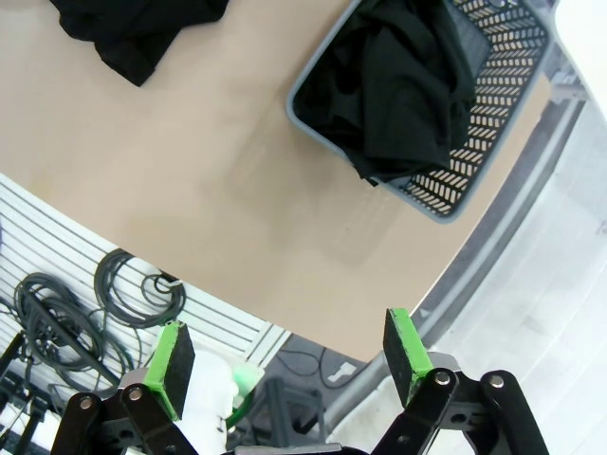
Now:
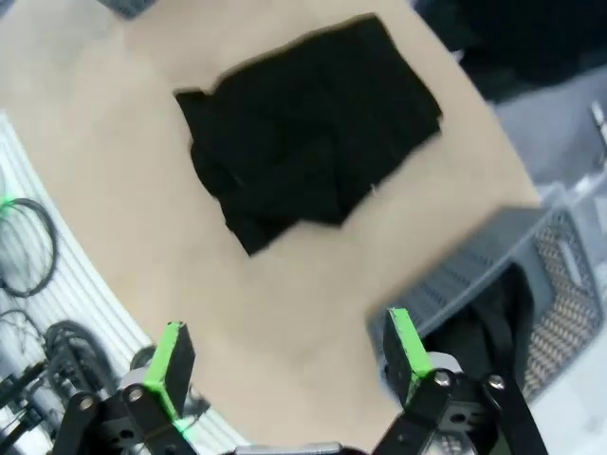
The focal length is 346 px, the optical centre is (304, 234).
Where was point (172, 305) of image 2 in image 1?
[87, 176]
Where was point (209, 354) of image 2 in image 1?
[139, 213]
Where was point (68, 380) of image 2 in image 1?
[50, 342]
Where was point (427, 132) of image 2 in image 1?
out of view
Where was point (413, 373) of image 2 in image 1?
on the gripper
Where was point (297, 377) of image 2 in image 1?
[237, 200]
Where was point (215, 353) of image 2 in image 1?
[145, 208]
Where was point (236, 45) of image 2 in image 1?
out of view
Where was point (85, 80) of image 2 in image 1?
out of view
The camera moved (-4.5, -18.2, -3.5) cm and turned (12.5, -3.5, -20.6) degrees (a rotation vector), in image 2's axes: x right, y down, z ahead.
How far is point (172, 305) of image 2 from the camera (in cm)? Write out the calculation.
In image 1: (87, 176)
Lens distortion: too large to triangulate
Estimated depth: about 45.9 cm
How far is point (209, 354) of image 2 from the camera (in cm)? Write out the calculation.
In image 1: (139, 213)
Lens distortion: too large to triangulate
Estimated depth: about 47.1 cm
